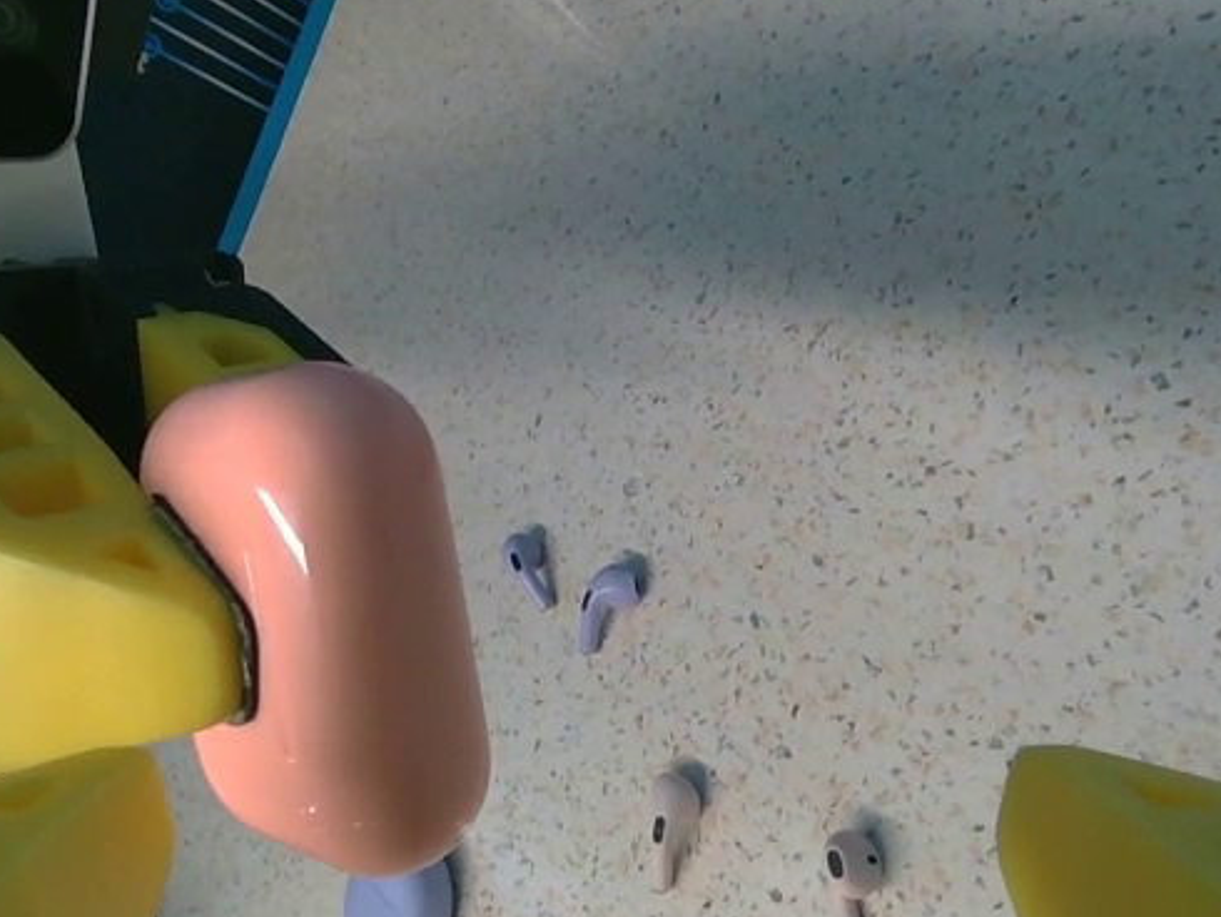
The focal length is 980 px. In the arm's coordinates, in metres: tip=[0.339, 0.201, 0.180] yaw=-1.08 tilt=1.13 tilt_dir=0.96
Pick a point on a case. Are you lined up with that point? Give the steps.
Case: pixel (327, 624)
Spot straight below the gripper: (1151, 867)
Offset right in the picture: about -0.017 m
Offset up in the picture: about 0.016 m
Picture right, in the arm's axes = (cos(yaw), sin(yaw)) = (cos(-1.08), sin(-1.08)) = (0.471, -0.882)
Picture up, in the arm's axes = (-sin(yaw), cos(yaw)) = (0.882, 0.471)
Move = offset right * picture right + offset up * picture up = -0.017 * (0.471, -0.882) + 0.016 * (0.882, 0.471) = (0.006, 0.023) m
Goal = tip + move = (0.339, 0.201) + (0.006, 0.023) = (0.345, 0.224) m
Distance to move = sqrt(0.006^2 + 0.023^2) = 0.024 m
Lined up (within 0.02 m)? 0.024 >= 0.02, so no
